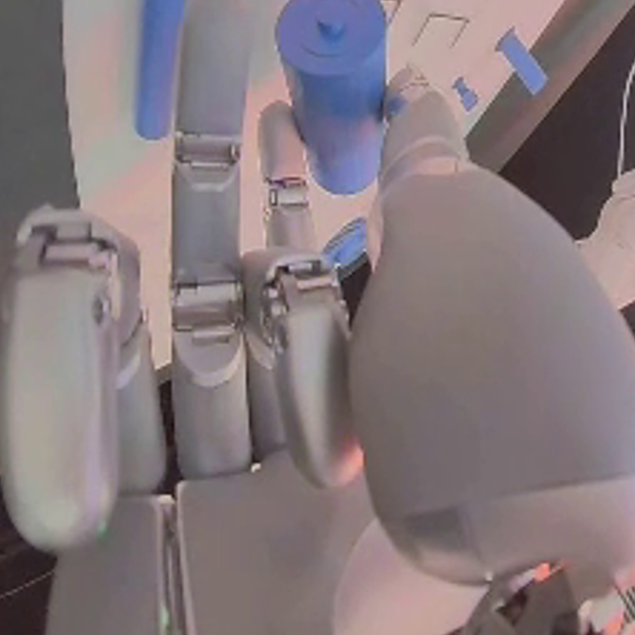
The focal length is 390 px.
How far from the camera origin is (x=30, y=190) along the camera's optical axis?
0.418ft

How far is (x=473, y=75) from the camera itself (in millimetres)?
262

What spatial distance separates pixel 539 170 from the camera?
2.364ft

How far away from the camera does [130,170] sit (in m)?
0.151

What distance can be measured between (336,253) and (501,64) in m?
0.219

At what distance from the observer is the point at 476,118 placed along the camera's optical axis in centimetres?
36.5

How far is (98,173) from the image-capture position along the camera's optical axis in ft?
0.464

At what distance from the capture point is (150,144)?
147 mm

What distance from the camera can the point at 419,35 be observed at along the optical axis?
0.159m

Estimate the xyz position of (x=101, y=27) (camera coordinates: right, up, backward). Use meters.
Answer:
(-0.070, 0.066, -0.095)

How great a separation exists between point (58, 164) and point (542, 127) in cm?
84.2

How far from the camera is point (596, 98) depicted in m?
0.572

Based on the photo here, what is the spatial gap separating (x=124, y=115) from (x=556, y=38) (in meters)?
0.443

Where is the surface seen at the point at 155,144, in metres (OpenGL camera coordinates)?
(-0.070, 0.055, -0.149)

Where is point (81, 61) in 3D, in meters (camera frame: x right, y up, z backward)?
(-0.078, 0.060, -0.100)
